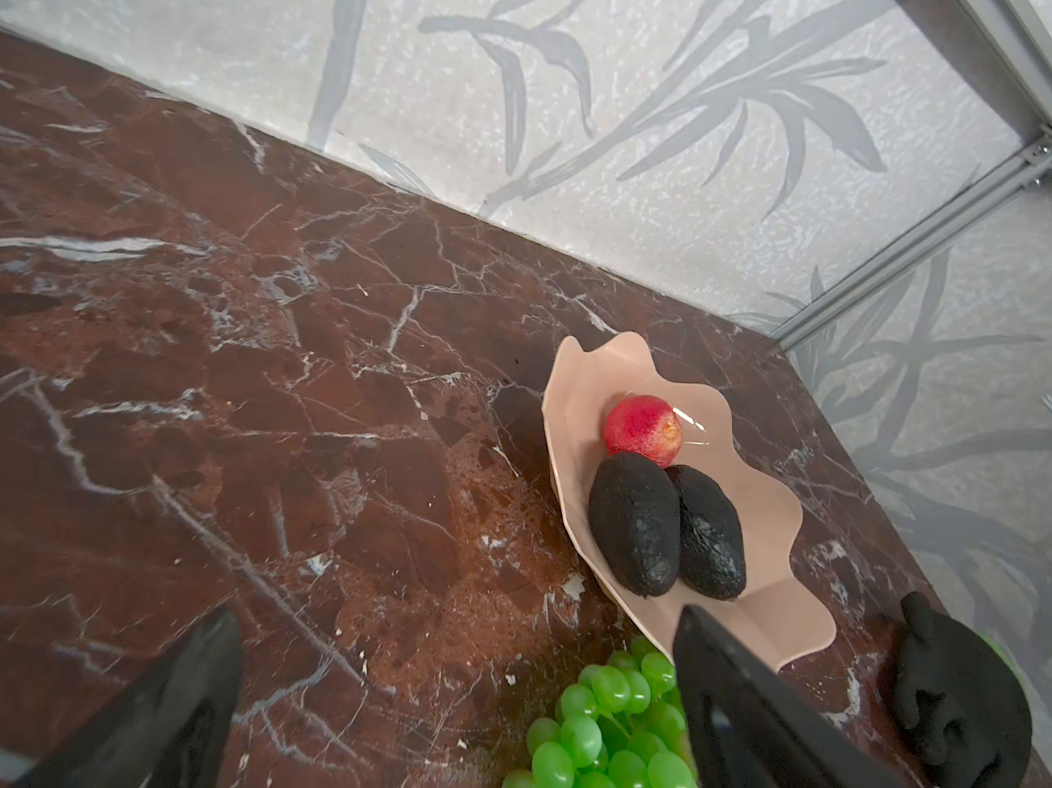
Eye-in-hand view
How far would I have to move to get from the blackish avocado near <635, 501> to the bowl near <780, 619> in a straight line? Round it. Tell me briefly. The 3D distance between the blackish avocado near <635, 501> and the bowl near <780, 619> comes to 5 inches.
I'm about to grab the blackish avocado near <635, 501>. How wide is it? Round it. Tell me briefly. The blackish avocado near <635, 501> measures 2 inches across.
